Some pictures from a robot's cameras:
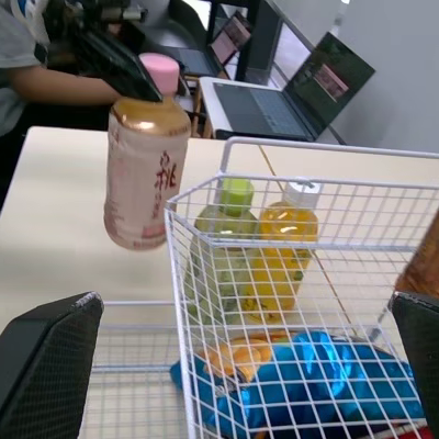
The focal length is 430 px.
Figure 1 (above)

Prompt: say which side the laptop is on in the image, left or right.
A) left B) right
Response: B) right

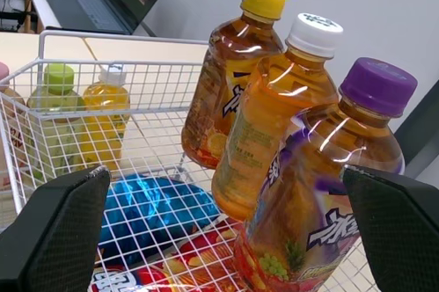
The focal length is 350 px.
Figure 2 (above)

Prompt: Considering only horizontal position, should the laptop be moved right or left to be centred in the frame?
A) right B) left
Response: A) right

